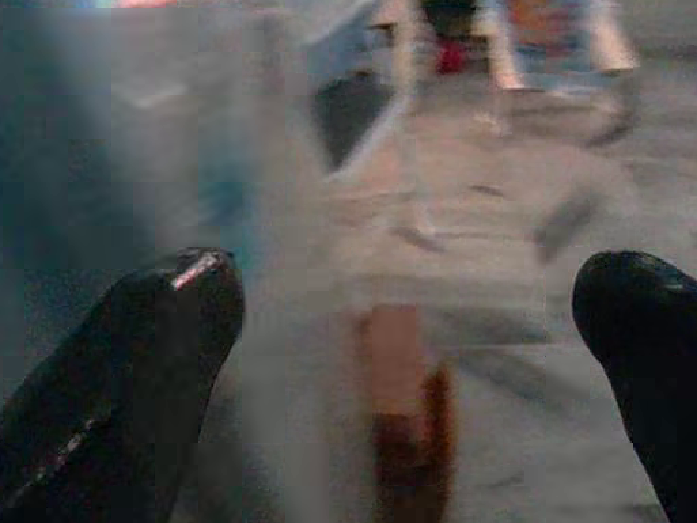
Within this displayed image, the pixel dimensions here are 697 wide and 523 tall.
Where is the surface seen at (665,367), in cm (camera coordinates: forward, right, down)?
(7.5, 4.4, 1.5)

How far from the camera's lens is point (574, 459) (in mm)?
881

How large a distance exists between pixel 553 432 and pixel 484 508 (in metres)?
0.176

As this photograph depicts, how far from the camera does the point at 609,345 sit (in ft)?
0.300

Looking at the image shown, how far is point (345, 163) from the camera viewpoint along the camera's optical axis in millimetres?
910

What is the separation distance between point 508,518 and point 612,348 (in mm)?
862

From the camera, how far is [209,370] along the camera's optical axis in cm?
9.4

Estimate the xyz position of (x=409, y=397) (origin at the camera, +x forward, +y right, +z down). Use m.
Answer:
(0.814, 0.090, 0.198)

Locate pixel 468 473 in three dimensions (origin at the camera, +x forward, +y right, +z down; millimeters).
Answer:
(893, 193, 341)

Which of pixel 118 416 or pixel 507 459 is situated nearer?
pixel 118 416

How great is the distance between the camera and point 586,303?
100 mm

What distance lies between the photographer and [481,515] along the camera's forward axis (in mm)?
848

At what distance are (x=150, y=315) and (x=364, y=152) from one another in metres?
0.907

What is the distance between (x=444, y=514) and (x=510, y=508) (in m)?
0.124

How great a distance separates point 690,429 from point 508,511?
0.880 meters

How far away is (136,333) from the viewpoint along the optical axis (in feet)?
0.238

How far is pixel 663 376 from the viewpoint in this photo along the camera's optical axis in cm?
7.6

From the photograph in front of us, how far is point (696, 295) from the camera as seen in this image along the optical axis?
0.247 feet

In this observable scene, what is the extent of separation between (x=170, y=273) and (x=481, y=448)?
3.032 feet
